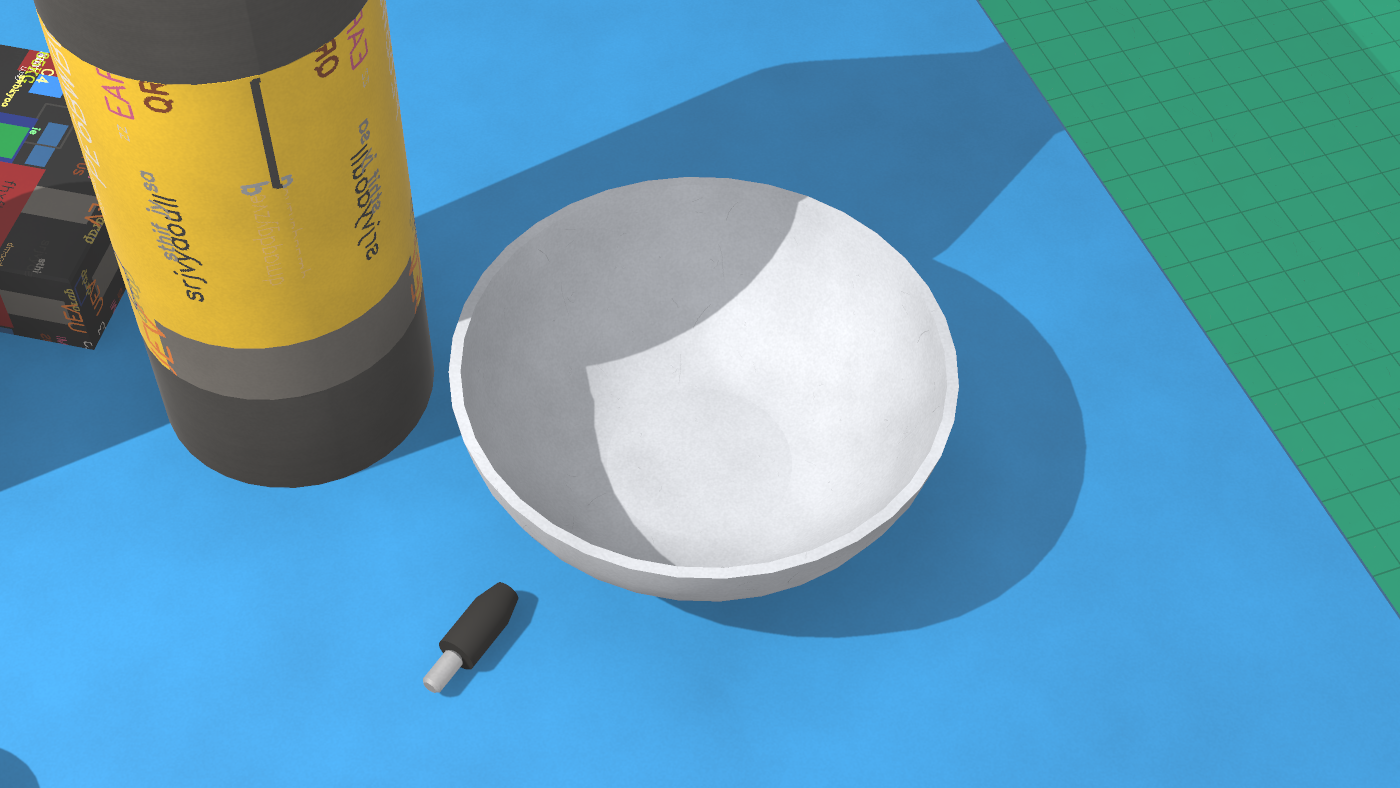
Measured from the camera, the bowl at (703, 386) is 54.3 centimeters away.
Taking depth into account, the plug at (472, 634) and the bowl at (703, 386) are 10.4 centimeters apart.
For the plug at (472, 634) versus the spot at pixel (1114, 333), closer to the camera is the plug at (472, 634).
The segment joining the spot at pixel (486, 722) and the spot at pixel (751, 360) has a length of 13.2 centimeters.
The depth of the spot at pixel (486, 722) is 48.2 centimeters.
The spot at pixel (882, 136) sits 61.1 centimeters from the camera.
